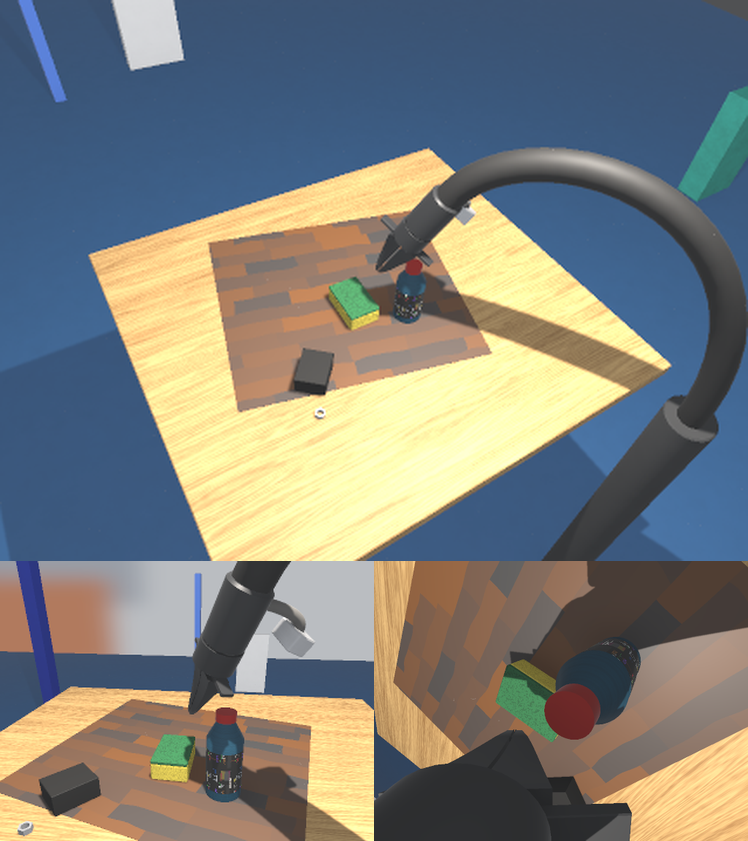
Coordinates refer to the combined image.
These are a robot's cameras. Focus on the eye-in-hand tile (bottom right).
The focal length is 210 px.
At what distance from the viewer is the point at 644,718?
0.236 metres

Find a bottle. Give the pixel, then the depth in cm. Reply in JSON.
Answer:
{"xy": [592, 688], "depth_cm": 12.1}

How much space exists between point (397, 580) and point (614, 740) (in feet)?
1.297

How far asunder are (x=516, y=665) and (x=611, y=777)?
0.652 feet

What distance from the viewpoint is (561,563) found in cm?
20.9

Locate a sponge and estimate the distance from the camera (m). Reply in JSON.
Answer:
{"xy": [527, 696], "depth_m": 0.248}

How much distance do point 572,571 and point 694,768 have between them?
0.251 meters

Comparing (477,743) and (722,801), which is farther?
(477,743)

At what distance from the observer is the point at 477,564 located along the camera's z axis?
247 mm

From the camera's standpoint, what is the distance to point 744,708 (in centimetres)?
19.2

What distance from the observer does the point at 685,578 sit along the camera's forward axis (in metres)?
0.174

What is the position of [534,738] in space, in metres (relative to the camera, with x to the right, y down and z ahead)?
(-0.041, 0.058, 0.320)

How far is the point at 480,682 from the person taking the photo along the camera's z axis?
1.056ft

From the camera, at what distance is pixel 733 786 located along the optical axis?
0.224 metres

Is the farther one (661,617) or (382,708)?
(382,708)

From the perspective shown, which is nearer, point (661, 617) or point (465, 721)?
point (661, 617)

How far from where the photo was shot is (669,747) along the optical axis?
237 millimetres

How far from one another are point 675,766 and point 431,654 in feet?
1.298

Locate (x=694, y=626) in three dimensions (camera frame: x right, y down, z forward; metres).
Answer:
(0.119, -0.067, 0.184)
